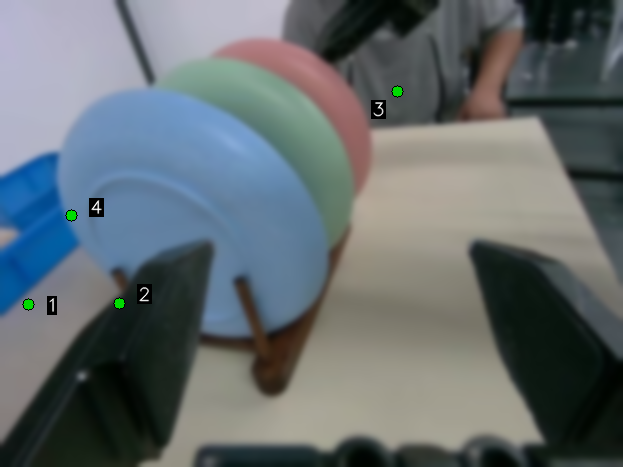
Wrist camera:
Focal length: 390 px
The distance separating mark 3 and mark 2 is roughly 0.954 meters.
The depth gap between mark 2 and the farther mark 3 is 0.850 meters.
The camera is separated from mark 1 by 0.412 meters.
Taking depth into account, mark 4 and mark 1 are 0.235 meters apart.
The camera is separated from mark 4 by 0.252 meters.
